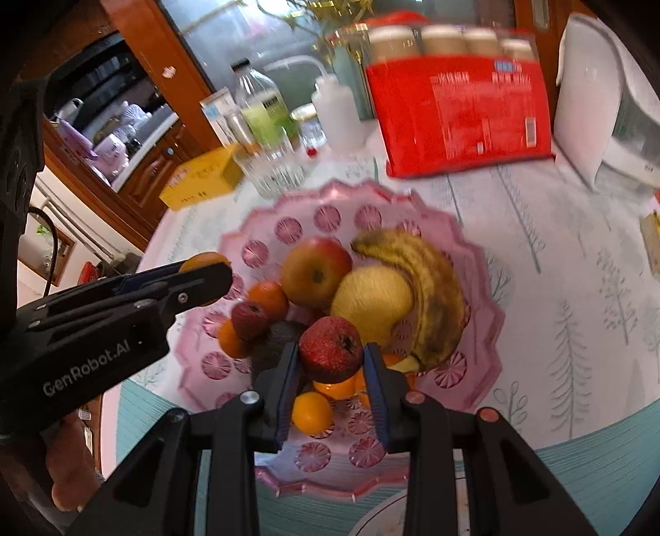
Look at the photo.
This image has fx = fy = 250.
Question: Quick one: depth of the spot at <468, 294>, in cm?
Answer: Approximately 16.9 centimeters.

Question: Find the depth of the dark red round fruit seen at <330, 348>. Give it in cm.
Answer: Around 11.2 centimeters.

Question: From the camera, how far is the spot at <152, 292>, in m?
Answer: Approximately 0.079 meters.

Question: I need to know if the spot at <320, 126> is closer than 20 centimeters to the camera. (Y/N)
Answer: N.

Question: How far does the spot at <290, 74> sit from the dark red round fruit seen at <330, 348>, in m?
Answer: That's roughly 0.467 meters.

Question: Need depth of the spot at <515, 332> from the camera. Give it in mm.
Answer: The depth is 193 millimeters.

